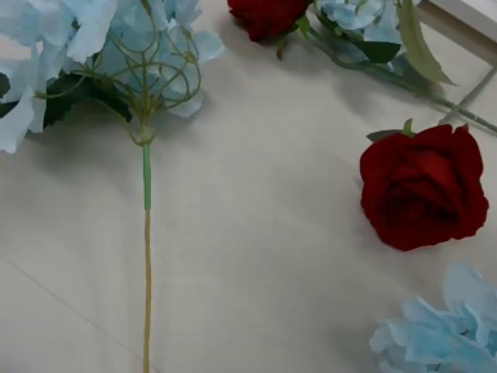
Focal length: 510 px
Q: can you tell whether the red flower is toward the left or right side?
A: Right
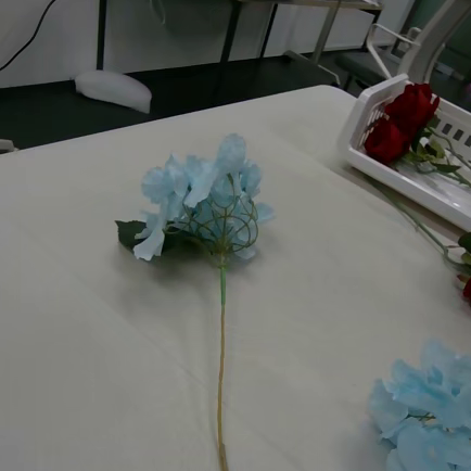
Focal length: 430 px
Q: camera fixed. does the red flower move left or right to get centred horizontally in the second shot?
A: Left
